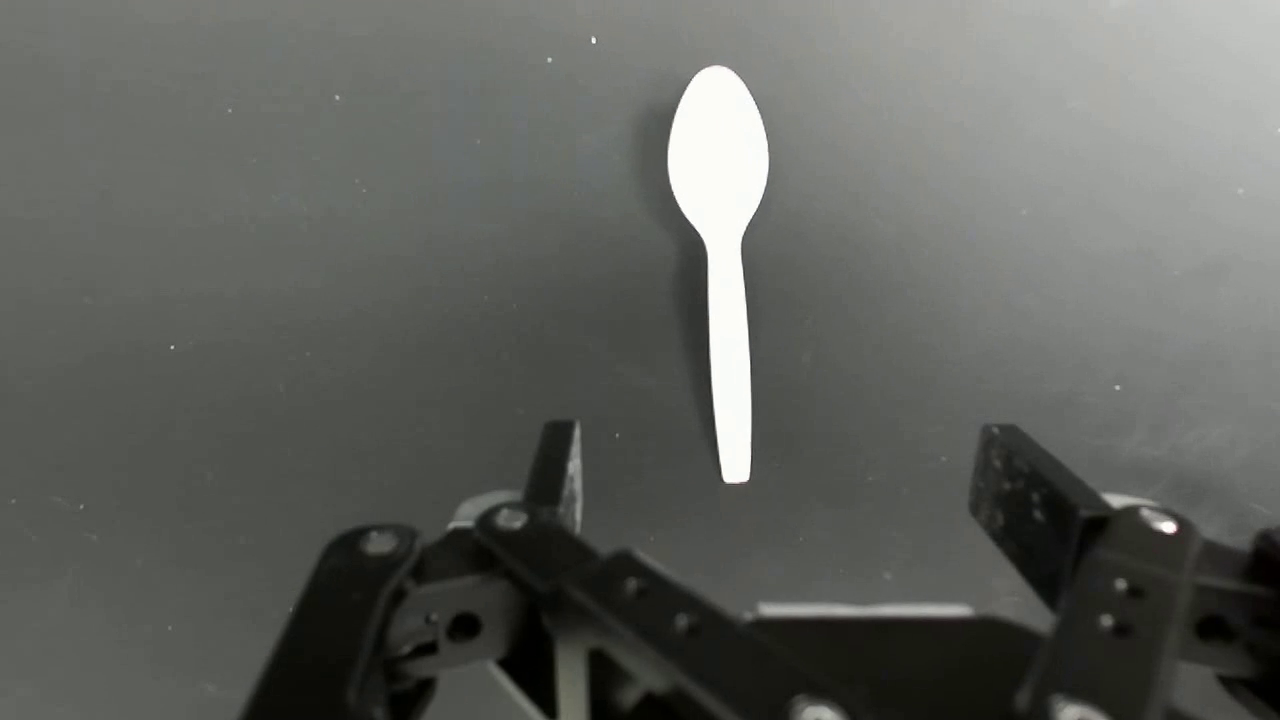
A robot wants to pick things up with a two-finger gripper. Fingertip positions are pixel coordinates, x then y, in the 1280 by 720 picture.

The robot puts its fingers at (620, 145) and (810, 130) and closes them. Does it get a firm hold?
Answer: Yes

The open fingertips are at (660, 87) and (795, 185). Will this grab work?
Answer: Yes

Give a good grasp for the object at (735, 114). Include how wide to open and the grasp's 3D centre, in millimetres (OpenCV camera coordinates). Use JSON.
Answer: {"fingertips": [[639, 197], [797, 180]], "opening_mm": 53, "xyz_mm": [24, -59, 247]}

